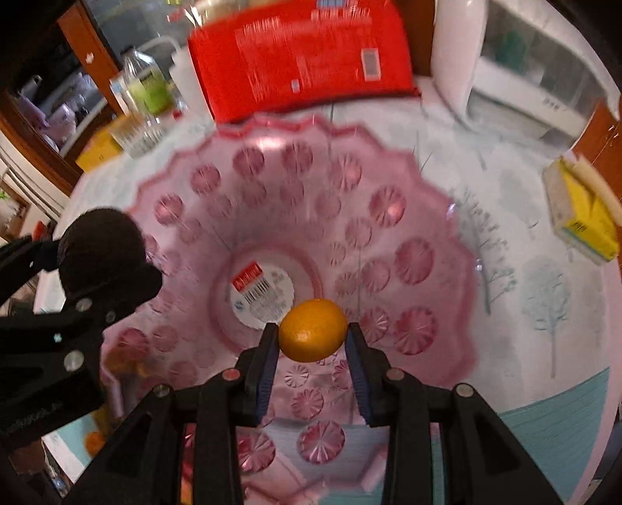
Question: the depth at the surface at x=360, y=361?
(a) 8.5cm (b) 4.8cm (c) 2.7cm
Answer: a

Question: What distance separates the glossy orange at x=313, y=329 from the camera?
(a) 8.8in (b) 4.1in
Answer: b

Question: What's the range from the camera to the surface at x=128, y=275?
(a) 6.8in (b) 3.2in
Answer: b

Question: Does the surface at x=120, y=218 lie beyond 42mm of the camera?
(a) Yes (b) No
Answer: a

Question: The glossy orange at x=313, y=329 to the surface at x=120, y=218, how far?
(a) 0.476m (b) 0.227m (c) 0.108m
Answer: c

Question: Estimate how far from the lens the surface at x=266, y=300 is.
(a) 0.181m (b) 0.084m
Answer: a

